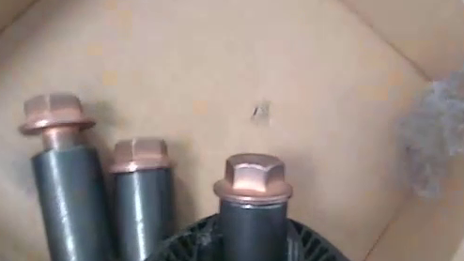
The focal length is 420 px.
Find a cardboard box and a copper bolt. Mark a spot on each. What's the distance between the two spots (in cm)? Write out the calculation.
Cardboard box: pixel (178, 34), depth ≈ 14.4 cm
Copper bolt: pixel (141, 153), depth ≈ 11.9 cm
Gap in the image plane ≈ 4.1 cm
Depth gap = 14.4 - 11.9 = 2.5 cm
Straight-line distance = √(gap in the image plane² + depth gap²) = √(4.1² + 2.5²) = 4.8 cm
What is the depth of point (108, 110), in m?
0.13
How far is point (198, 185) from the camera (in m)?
0.14
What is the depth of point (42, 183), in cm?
11.5
